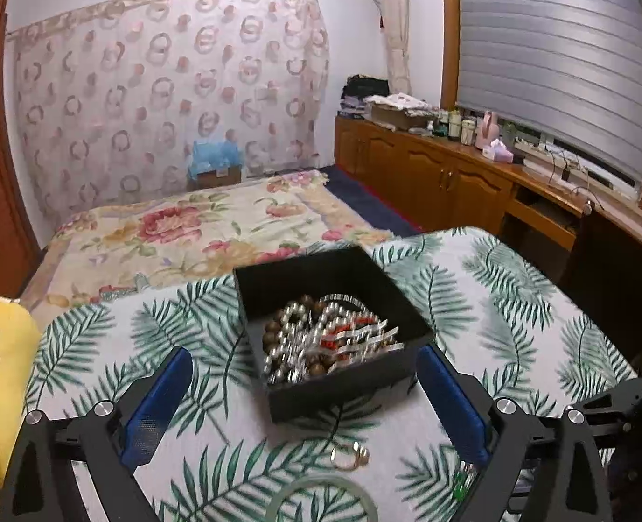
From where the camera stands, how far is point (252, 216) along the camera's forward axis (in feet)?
3.555

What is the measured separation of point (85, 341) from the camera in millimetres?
220

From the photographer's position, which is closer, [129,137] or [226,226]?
[226,226]

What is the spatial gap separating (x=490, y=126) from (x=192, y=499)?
1.791m

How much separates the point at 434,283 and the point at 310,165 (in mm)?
2024

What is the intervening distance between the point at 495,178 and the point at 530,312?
1.114 metres

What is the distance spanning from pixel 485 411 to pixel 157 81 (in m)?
2.098

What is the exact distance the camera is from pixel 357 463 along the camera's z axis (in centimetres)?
16.3

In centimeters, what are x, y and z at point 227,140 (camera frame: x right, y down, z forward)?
(-65.5, -86.8, 185.1)

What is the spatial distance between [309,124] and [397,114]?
0.730 m

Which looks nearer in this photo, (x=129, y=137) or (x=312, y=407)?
(x=312, y=407)

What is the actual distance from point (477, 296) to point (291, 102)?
2016 millimetres

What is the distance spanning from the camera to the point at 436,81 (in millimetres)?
1639

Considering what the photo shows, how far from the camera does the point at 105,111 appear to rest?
1.274 metres

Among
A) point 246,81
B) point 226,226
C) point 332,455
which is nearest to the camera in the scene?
point 332,455

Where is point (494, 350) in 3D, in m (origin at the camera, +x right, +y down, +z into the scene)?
(0.179, 0.090, 0.246)

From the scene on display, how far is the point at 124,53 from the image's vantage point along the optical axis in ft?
3.735

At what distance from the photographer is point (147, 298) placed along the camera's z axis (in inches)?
11.10

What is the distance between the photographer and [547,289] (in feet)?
1.078

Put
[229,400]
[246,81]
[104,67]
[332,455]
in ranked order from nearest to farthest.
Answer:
[332,455] → [229,400] → [104,67] → [246,81]

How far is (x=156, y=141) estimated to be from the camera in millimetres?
1581

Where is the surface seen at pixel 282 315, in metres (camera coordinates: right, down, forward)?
(-0.034, 0.050, 0.256)

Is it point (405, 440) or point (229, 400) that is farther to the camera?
point (229, 400)
